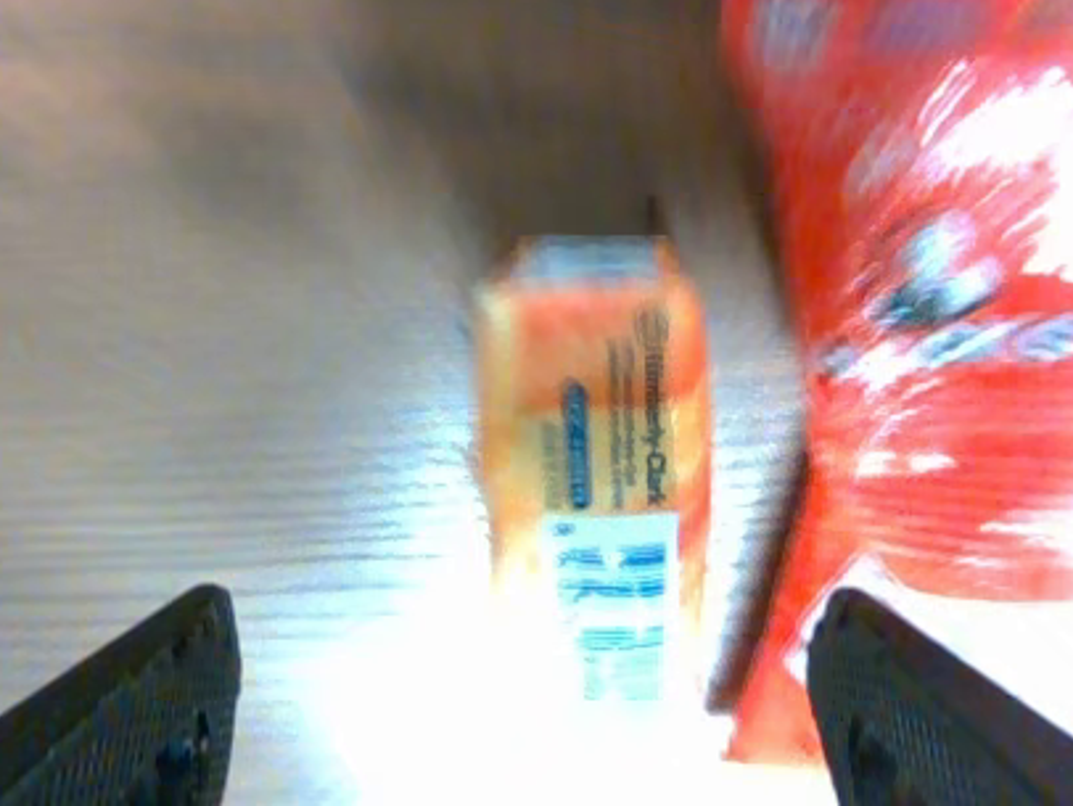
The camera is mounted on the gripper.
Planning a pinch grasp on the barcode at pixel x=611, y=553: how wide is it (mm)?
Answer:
Around 13 millimeters, I'd say.
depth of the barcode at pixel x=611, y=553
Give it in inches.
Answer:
It's about 3.8 inches away.
